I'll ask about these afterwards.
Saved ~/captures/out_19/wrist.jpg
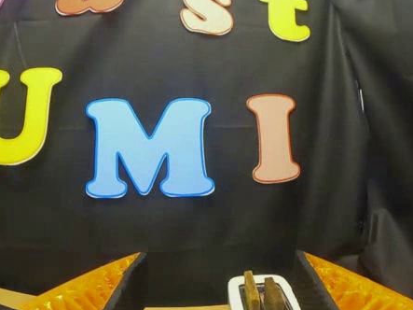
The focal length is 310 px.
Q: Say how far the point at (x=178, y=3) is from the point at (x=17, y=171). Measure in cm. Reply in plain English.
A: Measured in 3D, the distance from the point at (x=178, y=3) to the point at (x=17, y=171) is 83.7 cm.
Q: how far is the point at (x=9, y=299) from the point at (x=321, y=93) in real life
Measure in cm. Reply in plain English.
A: distance from the point at (x=321, y=93) to the point at (x=9, y=299) is roughly 130.2 cm
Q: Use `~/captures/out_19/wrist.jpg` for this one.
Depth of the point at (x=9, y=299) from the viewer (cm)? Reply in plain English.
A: From where the picture was taken, the point at (x=9, y=299) is about 63.4 cm away.
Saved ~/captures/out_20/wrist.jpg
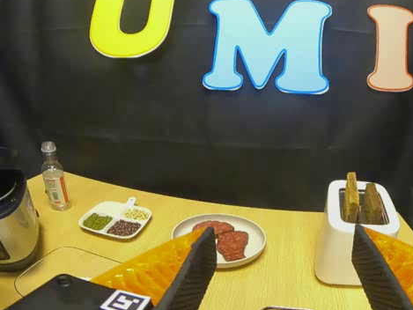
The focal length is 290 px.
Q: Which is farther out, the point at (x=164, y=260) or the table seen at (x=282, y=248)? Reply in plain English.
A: Of the pair the point at (x=164, y=260) and the table seen at (x=282, y=248), the one farther out is the table seen at (x=282, y=248).
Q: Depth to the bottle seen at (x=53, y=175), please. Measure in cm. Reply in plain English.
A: The camera depth at the bottle seen at (x=53, y=175) is 64.9 cm.
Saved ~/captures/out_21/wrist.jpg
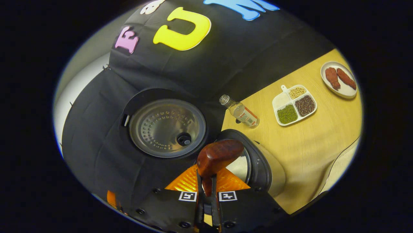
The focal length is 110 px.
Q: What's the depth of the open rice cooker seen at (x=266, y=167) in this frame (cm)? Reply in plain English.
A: The z-distance from the camera to the open rice cooker seen at (x=266, y=167) is 12.7 cm.
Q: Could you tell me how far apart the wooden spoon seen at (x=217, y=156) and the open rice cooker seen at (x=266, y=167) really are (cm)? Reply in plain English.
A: The segment joining the wooden spoon seen at (x=217, y=156) and the open rice cooker seen at (x=266, y=167) has a length of 11.8 cm.
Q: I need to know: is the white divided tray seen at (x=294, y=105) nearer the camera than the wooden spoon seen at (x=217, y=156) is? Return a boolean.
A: False
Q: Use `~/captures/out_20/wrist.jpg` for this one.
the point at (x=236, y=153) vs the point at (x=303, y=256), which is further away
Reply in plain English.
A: When the point at (x=236, y=153) and the point at (x=303, y=256) are compared by camera distance, the farther is the point at (x=236, y=153).
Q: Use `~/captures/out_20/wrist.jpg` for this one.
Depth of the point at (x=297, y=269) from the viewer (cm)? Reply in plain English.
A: The distance between the lens and the point at (x=297, y=269) is 49.6 cm.
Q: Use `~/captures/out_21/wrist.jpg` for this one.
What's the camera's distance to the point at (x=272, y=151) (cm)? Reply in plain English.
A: Measured from the camera, the point at (x=272, y=151) is 27.5 cm away.
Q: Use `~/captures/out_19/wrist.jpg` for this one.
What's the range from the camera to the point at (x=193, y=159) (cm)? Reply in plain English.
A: The point at (x=193, y=159) has a depth from the camera of 89.8 cm.
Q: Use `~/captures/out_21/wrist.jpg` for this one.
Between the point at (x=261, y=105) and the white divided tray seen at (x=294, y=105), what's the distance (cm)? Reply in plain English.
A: The white divided tray seen at (x=294, y=105) lies at a distance from the point at (x=261, y=105) of about 19.8 cm.
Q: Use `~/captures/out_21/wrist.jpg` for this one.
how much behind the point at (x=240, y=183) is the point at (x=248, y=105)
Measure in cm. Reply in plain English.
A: The distance from the camera to the point at (x=248, y=105) minus the distance to the point at (x=240, y=183) comes out to 47.3 cm.
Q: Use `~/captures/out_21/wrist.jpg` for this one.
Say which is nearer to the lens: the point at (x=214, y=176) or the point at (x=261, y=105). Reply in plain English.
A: Comparing how far the point at (x=214, y=176) and the point at (x=261, y=105) are from the camera, the nearer is the point at (x=214, y=176).
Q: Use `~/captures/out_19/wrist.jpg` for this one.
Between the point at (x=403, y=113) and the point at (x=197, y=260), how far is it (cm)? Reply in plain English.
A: The actual distance between the point at (x=197, y=260) and the point at (x=403, y=113) is close to 85.7 cm.
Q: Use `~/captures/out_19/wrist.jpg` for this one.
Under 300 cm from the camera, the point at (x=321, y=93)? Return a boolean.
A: True
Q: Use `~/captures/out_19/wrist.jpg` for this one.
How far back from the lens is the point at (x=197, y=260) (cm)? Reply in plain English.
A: The camera is separated from the point at (x=197, y=260) by 86.3 cm.
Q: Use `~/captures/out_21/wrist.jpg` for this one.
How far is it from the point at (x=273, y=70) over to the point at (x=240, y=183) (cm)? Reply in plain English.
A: The distance from the point at (x=273, y=70) to the point at (x=240, y=183) is 59.6 cm.
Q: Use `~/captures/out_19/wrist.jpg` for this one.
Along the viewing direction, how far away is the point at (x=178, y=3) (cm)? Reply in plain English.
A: The point at (x=178, y=3) appears at a camera distance of 94.9 cm.
